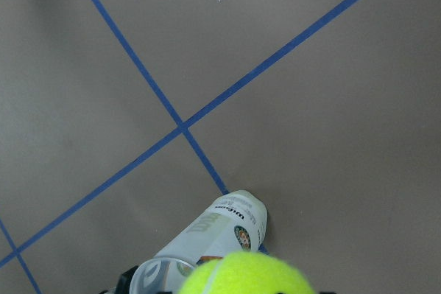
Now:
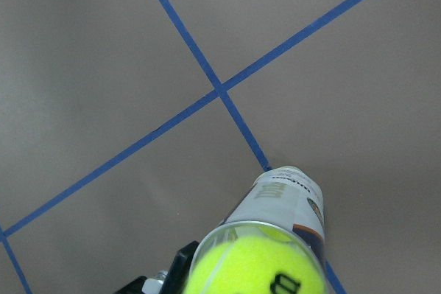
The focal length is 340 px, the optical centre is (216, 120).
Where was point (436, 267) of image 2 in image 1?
[362, 268]
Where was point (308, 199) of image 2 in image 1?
[236, 227]
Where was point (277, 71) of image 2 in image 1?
[226, 110]
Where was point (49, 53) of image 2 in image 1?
[41, 98]
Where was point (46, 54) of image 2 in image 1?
[38, 99]
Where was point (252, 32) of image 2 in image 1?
[204, 79]
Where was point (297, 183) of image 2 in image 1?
[233, 211]
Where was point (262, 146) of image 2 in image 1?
[219, 173]
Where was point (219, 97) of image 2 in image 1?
[182, 133]
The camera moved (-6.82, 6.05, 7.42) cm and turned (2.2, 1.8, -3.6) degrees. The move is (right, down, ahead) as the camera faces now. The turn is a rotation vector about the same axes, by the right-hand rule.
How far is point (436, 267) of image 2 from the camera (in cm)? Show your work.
Match in image 1: (362, 268)
Lens distortion: small
Corrected for the turn = (362, 268) rotated by (-2.2, -1.8, 3.6) degrees = (342, 290)
Disparity in x = 342 - 436 = -94 px
Pixels from centre = 342 - 216 = 126 px
Depth = (focal length * move right - pixels from centre * move ahead) / disparity = (340 * (-6.82) - 126 * 7.42) / (-94) = (-2318.8 - 934.92) / (-94) = -3253.72 / (-94) = 34.6 cm
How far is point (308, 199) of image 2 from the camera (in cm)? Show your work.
Match in image 1: (236, 227)
Lens distortion: small
Corrected for the turn = (236, 227) rotated by (-2.2, -1.8, 3.6) degrees = (218, 242)
Disparity in x = 218 - 308 = -90 px
Pixels from centre = 218 - 216 = 2 px
Depth = (focal length * move right - pixels from centre * move ahead) / disparity = (340 * (-6.82) - 2 * 7.42) / (-90) = (-2318.8 - 14.84) / (-90) = -2333.64 / (-90) = 25.9 cm
